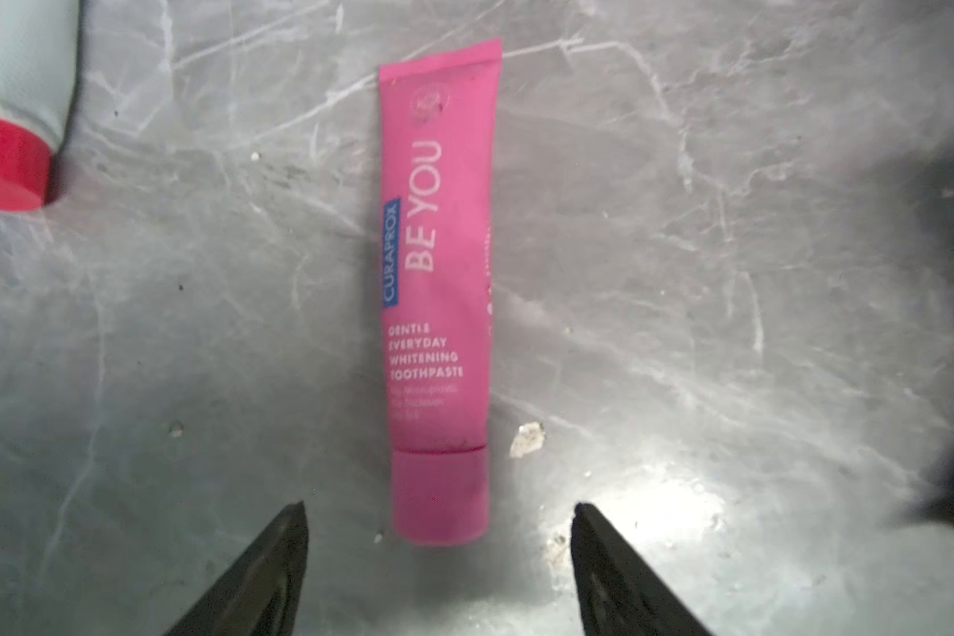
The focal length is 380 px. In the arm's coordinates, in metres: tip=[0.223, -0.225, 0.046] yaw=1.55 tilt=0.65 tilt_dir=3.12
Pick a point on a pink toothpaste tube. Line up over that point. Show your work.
Pink toothpaste tube: pixel (439, 93)
Where the gripper would land: (450, 503)
Error right in the picture ~ -0.003 m
Error up in the picture ~ 0.119 m
Picture right, in the arm's axes = (cos(yaw), sin(yaw)) = (cos(1.55), sin(1.55)) = (0.021, 1.000)
Picture up, in the arm's axes = (-sin(yaw), cos(yaw)) = (-1.000, 0.021)
Move = error right * picture right + error up * picture up = -0.003 * (0.021, 1.000) + 0.119 * (-1.000, 0.021) = (-0.119, -0.001) m
Goal = tip + move = (0.223, -0.225) + (-0.119, -0.001) = (0.104, -0.226) m
Distance to move = sqrt((-0.119)**2 + (-0.001)**2) = 0.119 m
Lined up already (within 0.02 m)? 0.119 >= 0.02, so no
